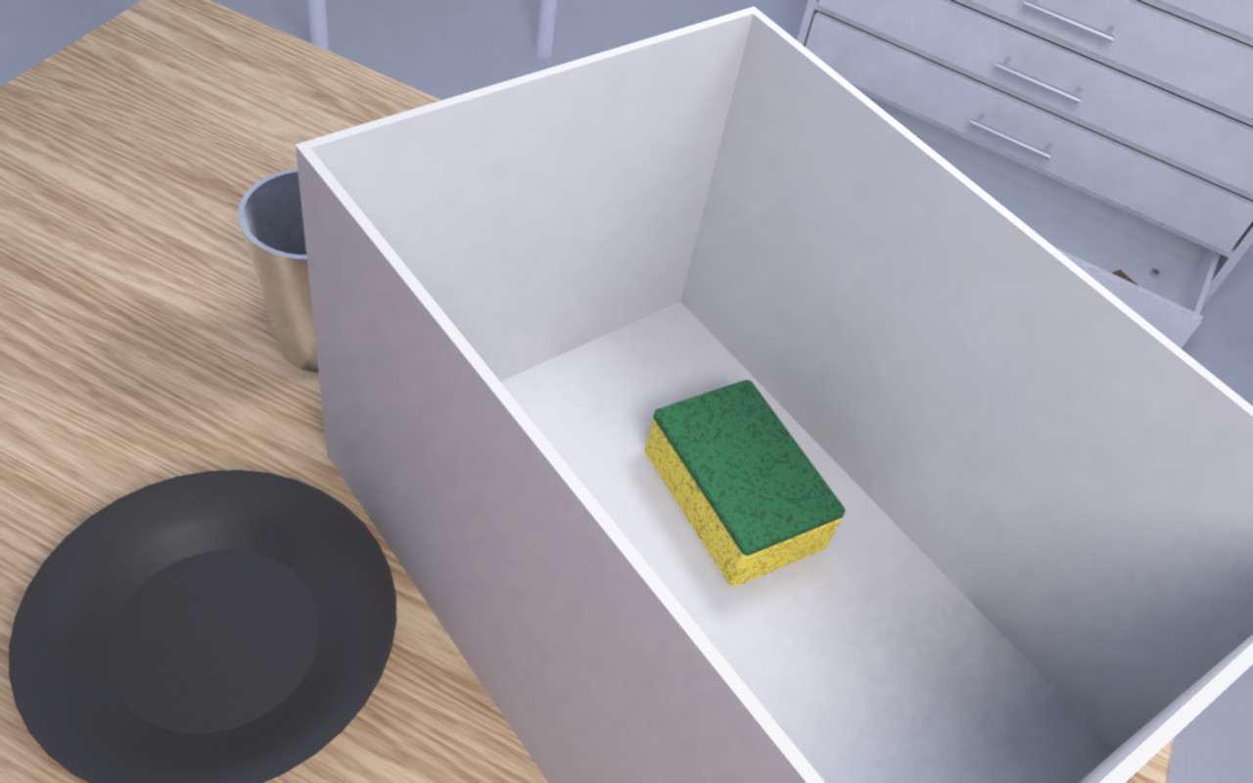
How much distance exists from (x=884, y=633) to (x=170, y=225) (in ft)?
1.69

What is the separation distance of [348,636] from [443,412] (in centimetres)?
16.8

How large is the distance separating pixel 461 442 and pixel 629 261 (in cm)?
26.3

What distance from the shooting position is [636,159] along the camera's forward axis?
2.029 feet

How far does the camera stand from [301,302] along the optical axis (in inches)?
24.53

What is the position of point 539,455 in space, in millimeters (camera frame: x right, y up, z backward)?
(-30, -22, -392)

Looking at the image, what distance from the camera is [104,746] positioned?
1.663ft

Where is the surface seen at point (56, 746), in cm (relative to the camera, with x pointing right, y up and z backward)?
(-25.1, -15.6, -49.7)

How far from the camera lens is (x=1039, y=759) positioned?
1.902 feet

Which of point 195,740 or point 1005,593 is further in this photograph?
point 1005,593

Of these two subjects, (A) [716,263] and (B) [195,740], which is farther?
(A) [716,263]

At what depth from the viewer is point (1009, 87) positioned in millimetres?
1712

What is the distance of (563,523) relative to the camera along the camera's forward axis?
15.71 inches

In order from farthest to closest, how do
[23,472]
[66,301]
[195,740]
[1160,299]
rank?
1. [1160,299]
2. [66,301]
3. [23,472]
4. [195,740]

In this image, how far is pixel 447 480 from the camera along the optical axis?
1.588 ft

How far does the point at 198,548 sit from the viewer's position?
0.59 meters

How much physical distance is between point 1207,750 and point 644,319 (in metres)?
0.96
